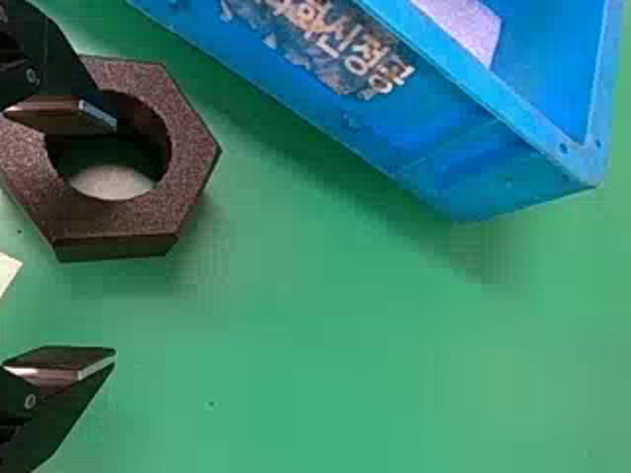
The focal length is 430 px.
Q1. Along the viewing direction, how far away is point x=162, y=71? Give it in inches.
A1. The depth is 7.9 in.

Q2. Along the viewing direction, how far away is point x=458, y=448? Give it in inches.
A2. The depth is 11.4 in.

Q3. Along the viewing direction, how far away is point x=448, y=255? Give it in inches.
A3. The depth is 12.7 in.

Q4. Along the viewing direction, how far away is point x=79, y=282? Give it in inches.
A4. The depth is 8.2 in.

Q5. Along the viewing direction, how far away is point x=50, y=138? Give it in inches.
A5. The depth is 7.6 in.

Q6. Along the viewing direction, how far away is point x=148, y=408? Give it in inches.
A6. The depth is 8.3 in.

